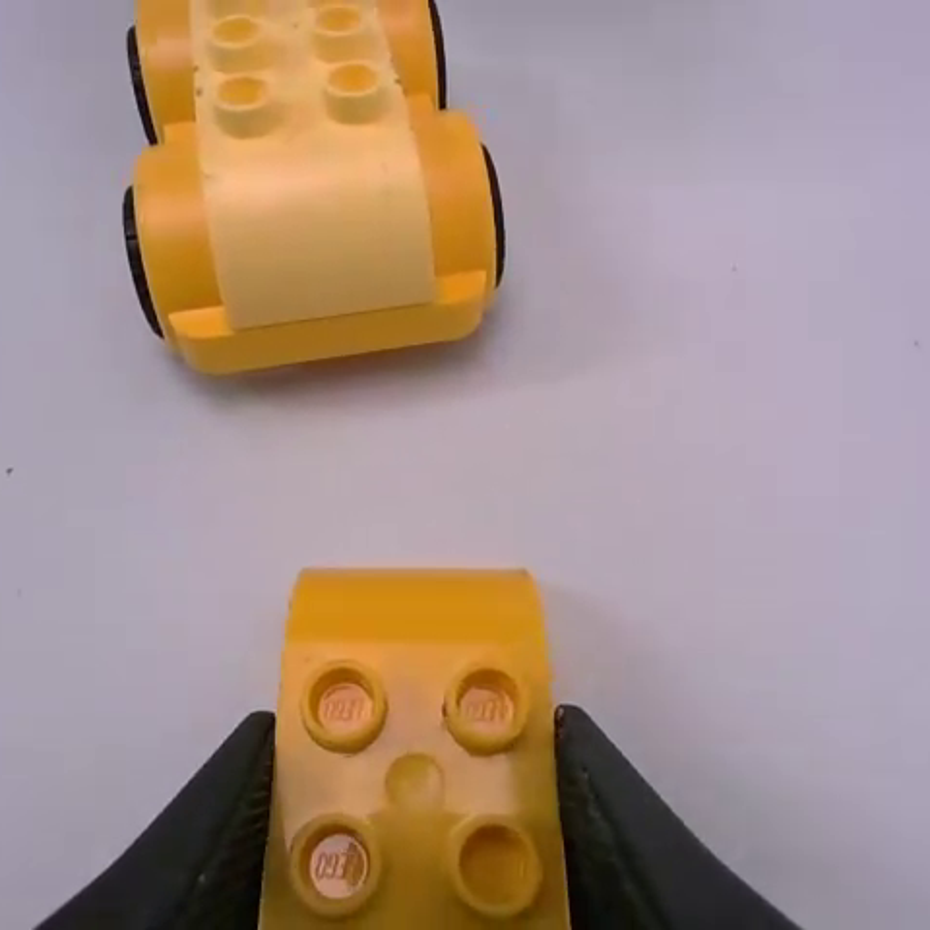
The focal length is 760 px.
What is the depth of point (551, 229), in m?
0.15
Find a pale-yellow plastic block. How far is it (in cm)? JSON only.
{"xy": [415, 818], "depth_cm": 7.9}
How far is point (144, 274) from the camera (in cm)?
11.9
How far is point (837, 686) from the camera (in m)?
0.11
